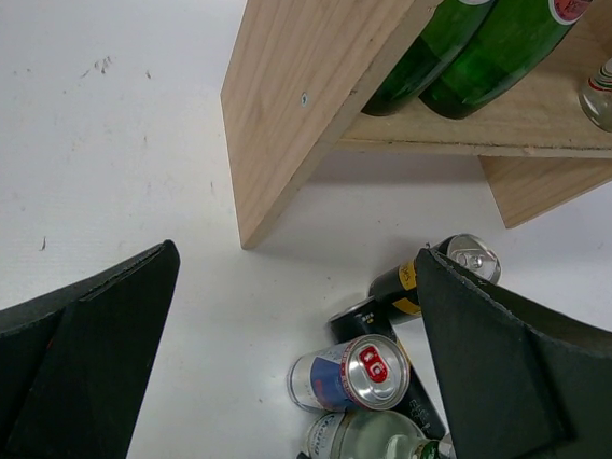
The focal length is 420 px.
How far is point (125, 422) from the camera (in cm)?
11.0
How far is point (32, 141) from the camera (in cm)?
40.8
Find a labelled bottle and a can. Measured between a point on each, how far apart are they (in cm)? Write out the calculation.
Labelled bottle: at (542, 2), depth ~ 23.2 cm
Can: at (360, 374), depth ~ 30.0 cm
Offset in the image plane ~ 25.2 cm
Depth offset = 30.0 - 23.2 = 6.8 cm
Straight-line distance = sqrt(offset in the image plane**2 + depth offset**2) = sqrt(25.2**2 + 6.8**2) = 26.1 cm
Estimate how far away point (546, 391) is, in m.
0.068
